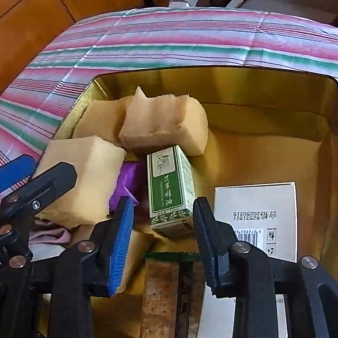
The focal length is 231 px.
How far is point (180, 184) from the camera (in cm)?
17.4
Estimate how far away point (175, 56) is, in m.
0.323
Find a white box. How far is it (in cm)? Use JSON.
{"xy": [256, 217], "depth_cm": 11.6}
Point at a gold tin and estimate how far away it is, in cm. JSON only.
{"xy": [218, 73], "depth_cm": 21.3}
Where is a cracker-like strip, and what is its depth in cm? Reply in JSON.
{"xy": [159, 304], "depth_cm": 13.6}
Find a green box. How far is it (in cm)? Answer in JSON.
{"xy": [170, 199], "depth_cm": 17.0}
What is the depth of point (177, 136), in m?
0.190
